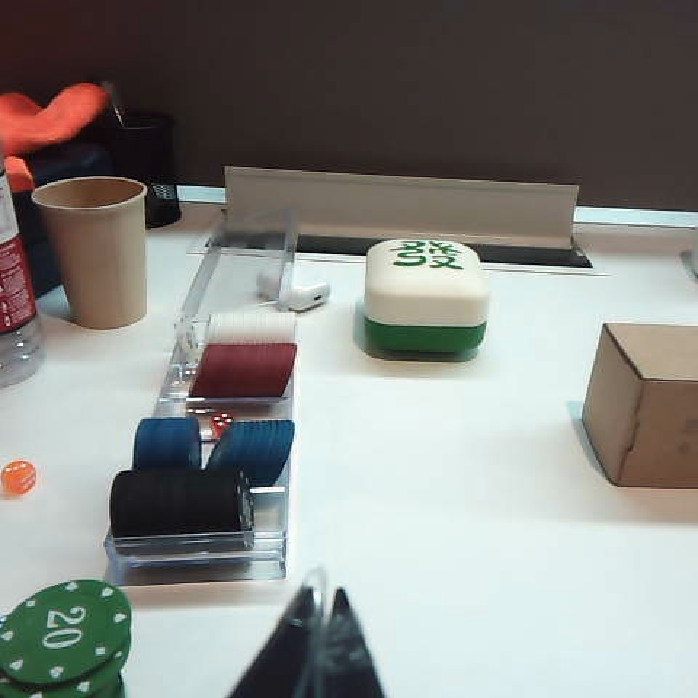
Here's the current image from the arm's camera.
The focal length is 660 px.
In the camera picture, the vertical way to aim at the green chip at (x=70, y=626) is down.
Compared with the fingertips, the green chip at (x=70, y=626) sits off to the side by 3.4 inches to the left.
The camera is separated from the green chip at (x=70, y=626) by 8.0 inches.
